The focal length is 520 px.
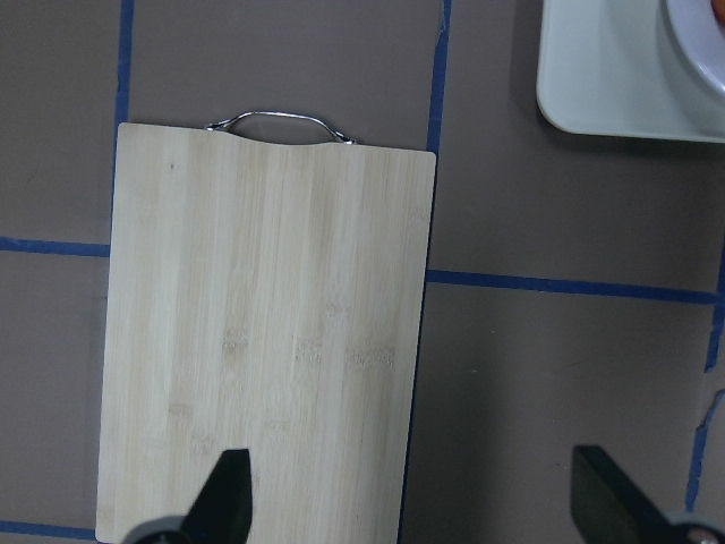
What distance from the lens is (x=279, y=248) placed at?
0.399 metres

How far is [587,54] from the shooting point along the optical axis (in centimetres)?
38.9

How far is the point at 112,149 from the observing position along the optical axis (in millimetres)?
401

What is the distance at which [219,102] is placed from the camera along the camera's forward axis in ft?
1.304

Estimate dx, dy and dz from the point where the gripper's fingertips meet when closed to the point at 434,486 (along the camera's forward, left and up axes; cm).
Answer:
(26.3, -4.2, -11.6)

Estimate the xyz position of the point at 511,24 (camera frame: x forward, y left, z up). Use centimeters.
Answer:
(39.1, -10.8, 18.4)

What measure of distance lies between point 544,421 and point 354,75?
30.7 centimetres

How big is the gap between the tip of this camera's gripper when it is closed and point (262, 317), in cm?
26.1

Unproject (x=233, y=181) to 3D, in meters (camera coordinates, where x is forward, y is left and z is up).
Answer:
(0.395, 0.101, 0.067)

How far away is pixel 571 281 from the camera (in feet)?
1.328

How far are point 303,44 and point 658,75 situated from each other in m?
0.267

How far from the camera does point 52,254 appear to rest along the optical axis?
409 millimetres

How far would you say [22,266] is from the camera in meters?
0.409

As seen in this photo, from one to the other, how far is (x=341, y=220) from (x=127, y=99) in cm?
18.7

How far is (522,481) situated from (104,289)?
1.198ft

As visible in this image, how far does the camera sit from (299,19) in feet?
1.287

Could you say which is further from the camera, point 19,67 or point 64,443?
point 64,443

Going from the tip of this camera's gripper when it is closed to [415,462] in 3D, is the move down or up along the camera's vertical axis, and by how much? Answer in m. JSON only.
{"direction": "down", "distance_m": 0.096}

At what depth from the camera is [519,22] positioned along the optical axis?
0.391 metres

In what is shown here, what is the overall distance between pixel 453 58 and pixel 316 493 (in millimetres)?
353

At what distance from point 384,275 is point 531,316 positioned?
119mm

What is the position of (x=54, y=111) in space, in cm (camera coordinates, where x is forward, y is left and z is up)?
(39.9, 23.9, 12.2)

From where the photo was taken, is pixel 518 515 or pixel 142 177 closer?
pixel 142 177

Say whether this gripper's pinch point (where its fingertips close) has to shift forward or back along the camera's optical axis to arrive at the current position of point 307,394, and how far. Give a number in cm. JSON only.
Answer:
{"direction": "forward", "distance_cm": 24.8}
